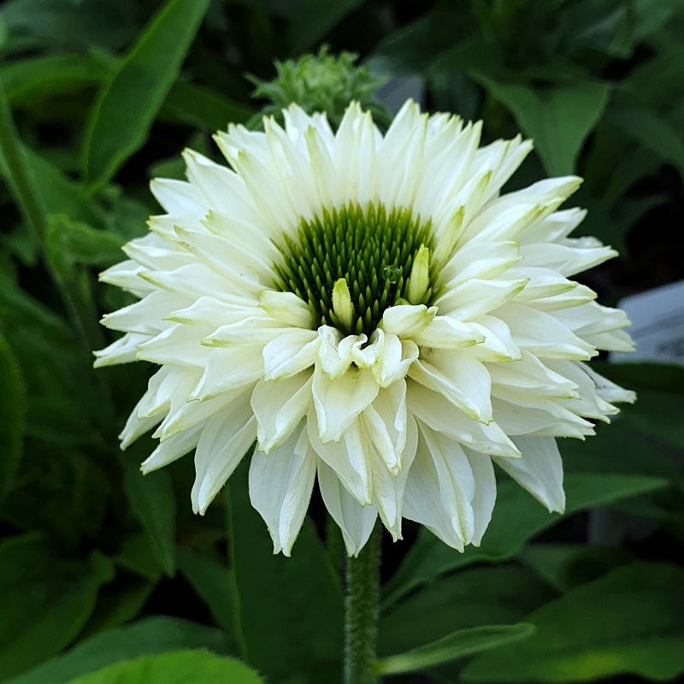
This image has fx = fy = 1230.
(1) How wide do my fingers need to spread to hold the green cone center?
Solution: 1 in
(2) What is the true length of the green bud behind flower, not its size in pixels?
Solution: 1 in
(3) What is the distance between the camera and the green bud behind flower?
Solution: 10 in
